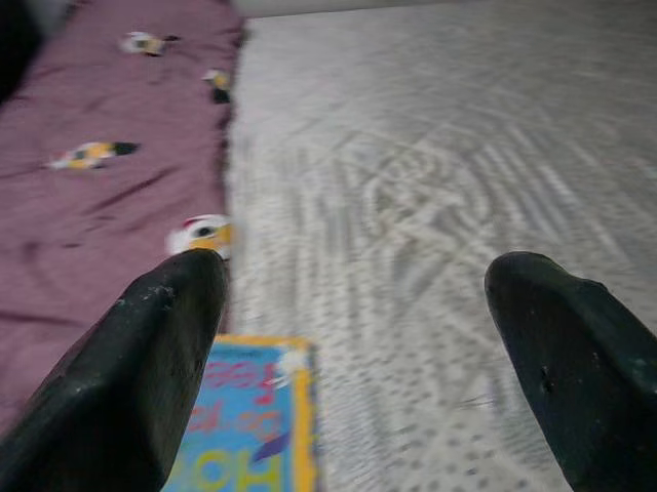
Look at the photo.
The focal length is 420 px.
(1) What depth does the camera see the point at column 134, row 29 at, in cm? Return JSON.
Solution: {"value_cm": 102.7}
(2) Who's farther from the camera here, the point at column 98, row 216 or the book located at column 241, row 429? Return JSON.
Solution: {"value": "point at column 98, row 216"}
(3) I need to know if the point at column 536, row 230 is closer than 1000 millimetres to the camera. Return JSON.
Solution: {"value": true}
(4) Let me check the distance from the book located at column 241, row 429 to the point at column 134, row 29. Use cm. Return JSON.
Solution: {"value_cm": 104.4}
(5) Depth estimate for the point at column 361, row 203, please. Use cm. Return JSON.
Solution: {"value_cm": 61.0}
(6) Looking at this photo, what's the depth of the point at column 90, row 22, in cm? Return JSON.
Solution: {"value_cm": 103.2}
